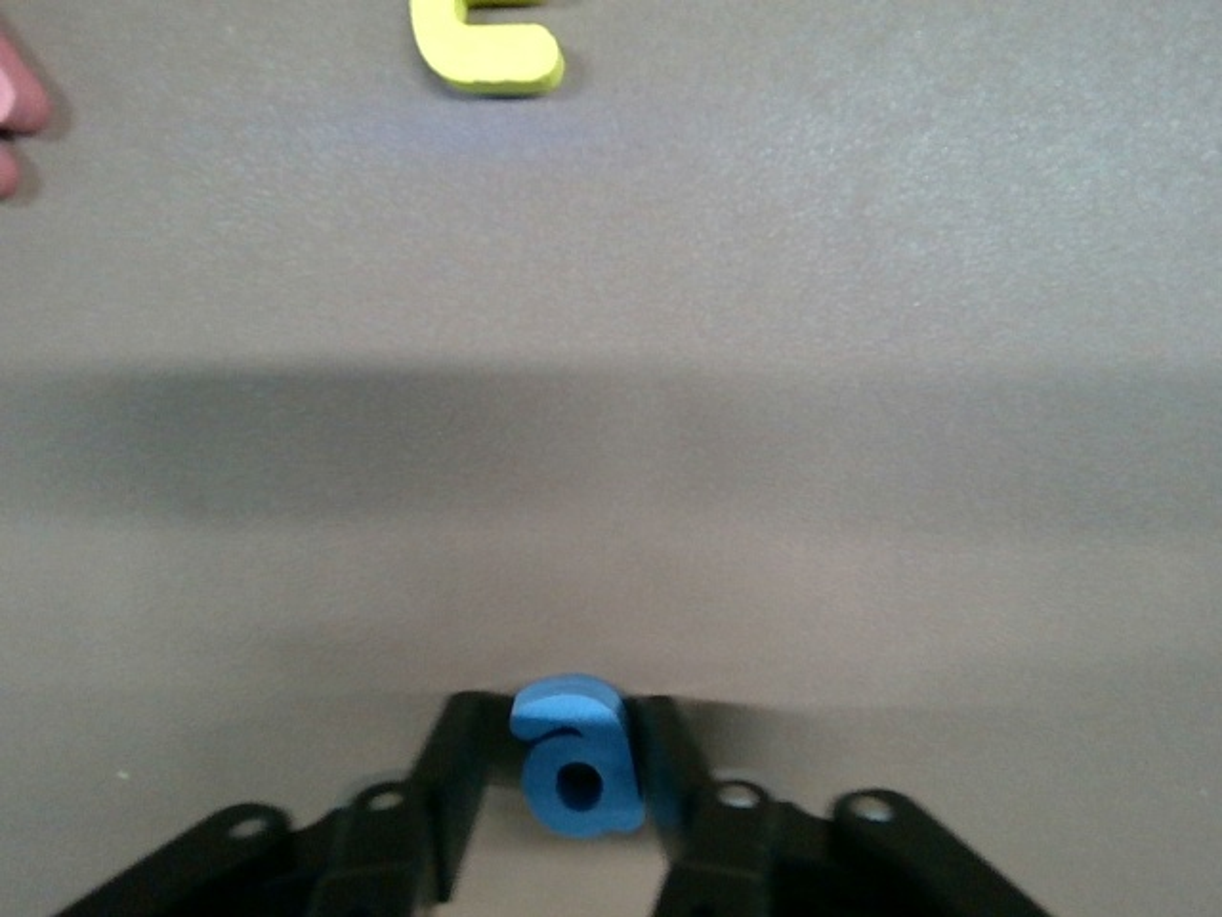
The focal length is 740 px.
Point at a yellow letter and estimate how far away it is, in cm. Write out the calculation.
Pixel: (485, 48)
Edge pixels: (417, 48), (560, 48)
Size in the image = 560 − 417 = 143 px
Actual size ≈ 2.4 cm
Depth = focal length × actual size / size in the image = 740 × 2.4 / 143 = 12.4 cm
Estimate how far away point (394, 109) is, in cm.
13.1
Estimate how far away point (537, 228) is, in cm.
13.4
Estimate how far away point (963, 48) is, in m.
0.12
